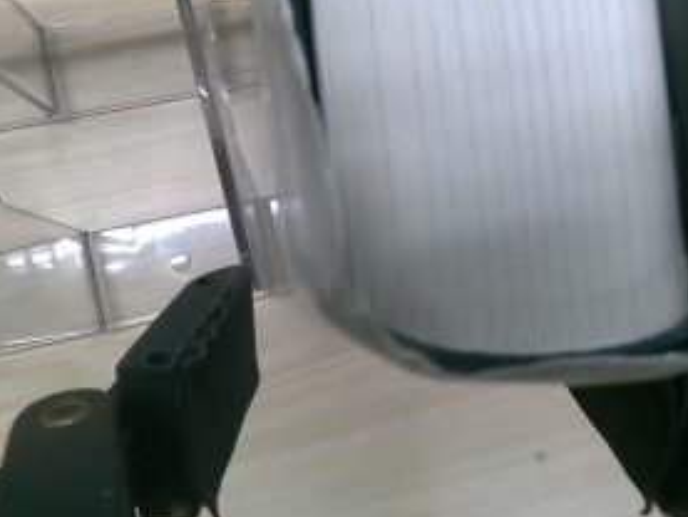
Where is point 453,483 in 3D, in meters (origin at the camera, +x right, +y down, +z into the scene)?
(0.054, 0.110, 0.259)

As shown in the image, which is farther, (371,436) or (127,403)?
(371,436)

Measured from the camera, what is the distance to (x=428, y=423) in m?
0.259

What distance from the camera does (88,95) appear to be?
24.9 cm

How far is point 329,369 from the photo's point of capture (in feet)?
0.839

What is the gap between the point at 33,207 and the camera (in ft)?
0.801

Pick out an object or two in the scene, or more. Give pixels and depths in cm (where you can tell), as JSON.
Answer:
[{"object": "book", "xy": [505, 157]}, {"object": "rack", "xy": [21, 195], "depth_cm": 24.4}]

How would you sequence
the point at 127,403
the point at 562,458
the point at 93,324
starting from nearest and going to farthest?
the point at 127,403 < the point at 93,324 < the point at 562,458

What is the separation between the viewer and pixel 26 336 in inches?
9.46

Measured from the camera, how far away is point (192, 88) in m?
0.254

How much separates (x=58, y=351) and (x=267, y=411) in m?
0.096

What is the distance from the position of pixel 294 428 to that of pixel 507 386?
106 millimetres

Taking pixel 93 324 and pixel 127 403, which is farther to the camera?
pixel 93 324

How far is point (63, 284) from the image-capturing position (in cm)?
24.3

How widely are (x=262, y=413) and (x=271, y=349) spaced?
1.20 inches

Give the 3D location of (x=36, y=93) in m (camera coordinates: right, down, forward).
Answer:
(-0.138, -0.074, 0.247)

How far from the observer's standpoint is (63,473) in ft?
0.183

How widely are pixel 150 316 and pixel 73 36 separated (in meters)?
0.133
